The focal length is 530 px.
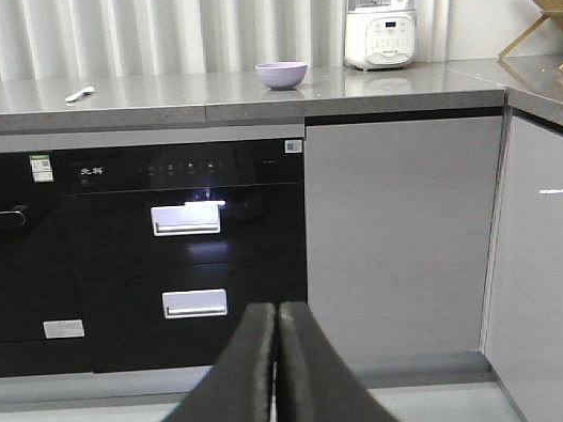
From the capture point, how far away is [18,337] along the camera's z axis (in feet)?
4.576

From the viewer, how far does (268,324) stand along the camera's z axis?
0.103 meters

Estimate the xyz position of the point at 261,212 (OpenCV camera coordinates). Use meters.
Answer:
(-0.050, 0.003, 1.300)

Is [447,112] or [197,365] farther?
[197,365]

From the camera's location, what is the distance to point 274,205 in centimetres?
129.6

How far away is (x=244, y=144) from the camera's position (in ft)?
4.051

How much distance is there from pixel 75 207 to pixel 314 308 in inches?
25.69

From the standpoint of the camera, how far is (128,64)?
1.783m

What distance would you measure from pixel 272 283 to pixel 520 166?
2.129ft

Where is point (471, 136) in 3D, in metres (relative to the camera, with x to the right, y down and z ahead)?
(0.442, -0.174, 1.243)

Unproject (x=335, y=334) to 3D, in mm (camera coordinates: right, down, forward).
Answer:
(148, 336, 1443)

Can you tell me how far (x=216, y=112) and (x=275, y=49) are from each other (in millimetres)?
658

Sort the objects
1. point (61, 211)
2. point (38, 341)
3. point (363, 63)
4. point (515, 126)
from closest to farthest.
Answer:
point (515, 126) < point (61, 211) < point (38, 341) < point (363, 63)

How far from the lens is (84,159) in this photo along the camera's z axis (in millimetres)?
1232

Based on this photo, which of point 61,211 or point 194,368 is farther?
point 194,368

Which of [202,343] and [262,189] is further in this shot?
[202,343]

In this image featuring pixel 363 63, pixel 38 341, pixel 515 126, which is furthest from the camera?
pixel 363 63

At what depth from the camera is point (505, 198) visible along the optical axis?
4.134 feet

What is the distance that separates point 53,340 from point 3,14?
1.070 metres

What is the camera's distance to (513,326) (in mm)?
1266

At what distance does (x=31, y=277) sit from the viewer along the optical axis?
133.3 centimetres

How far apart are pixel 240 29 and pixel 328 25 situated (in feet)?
0.958

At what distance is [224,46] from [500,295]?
1146 mm
